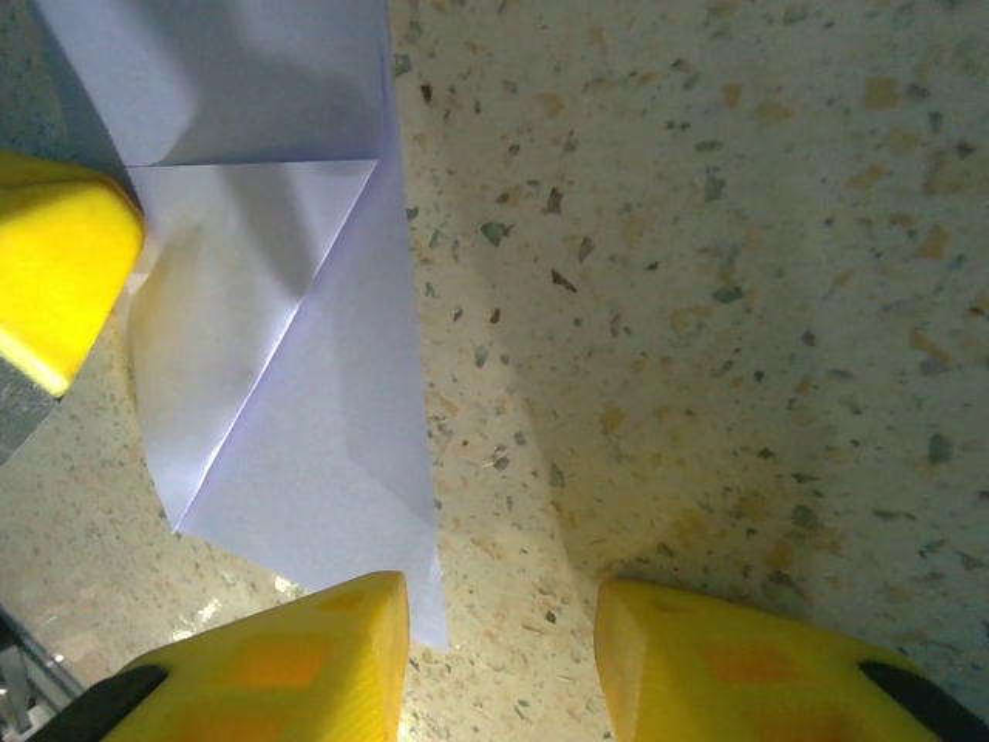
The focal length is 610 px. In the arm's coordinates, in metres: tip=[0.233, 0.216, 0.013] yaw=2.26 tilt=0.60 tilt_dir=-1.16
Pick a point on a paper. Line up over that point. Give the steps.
Paper: pixel (244, 112)
Where the gripper would land: (527, 580)
Offset right in the picture ≈ -0.055 m
Offset up in the picture ≈ 0.074 m
Picture right, in the arm's axes = (cos(yaw), sin(yaw)) = (cos(2.26), sin(2.26)) = (-0.636, 0.772)
Picture up, in the arm's axes = (-sin(yaw), cos(yaw)) = (-0.772, -0.636)
Move = offset right * picture right + offset up * picture up = -0.055 * (-0.636, 0.772) + 0.074 * (-0.772, -0.636) = (-0.022, -0.090) m
Target = tip + move = (0.233, 0.216) + (-0.022, -0.090) = (0.211, 0.126) m
Distance to move = sqrt((-0.022)^2 + (-0.090)^2) = 0.093 m
Lined up already (within 0.02 m)? 0.093 >= 0.02, so no
